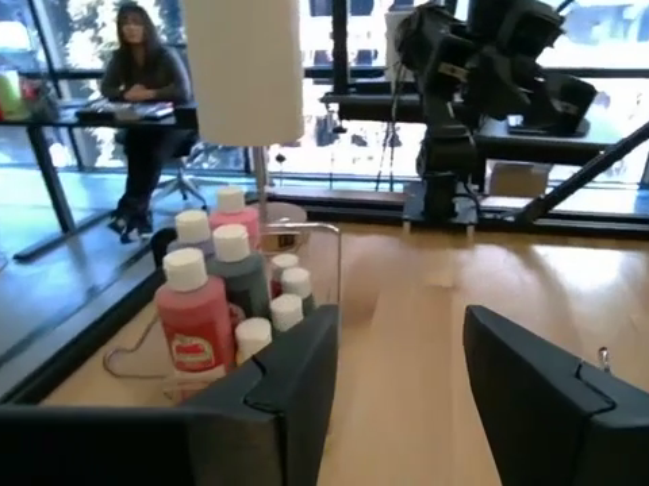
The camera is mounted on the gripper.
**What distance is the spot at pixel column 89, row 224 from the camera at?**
roughly 2.95m

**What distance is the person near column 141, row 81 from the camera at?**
roughly 2.37m

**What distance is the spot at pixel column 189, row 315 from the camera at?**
roughly 0.32m

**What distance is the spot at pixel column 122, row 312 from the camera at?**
roughly 0.54m

